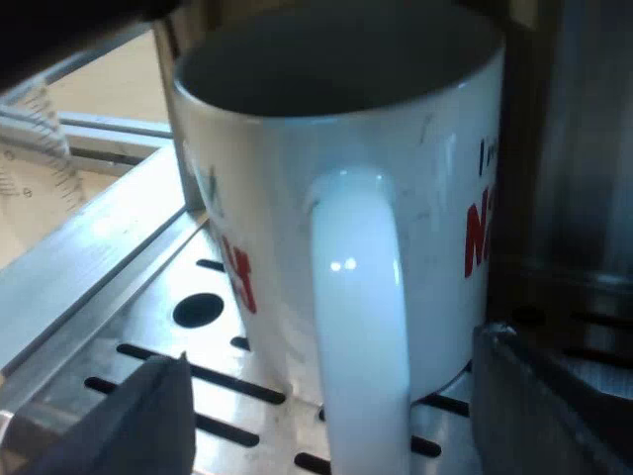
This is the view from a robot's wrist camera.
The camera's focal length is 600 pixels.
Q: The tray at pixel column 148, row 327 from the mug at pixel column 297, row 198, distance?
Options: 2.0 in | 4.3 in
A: 4.3 in
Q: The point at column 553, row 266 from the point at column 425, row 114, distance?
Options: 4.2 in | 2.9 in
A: 4.2 in
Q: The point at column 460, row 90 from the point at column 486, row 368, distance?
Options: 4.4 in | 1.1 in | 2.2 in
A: 2.2 in
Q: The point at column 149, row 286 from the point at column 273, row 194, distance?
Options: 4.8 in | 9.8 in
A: 4.8 in
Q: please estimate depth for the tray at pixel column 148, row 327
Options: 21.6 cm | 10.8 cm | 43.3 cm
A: 21.6 cm
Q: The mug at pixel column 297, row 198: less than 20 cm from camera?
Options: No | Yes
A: Yes
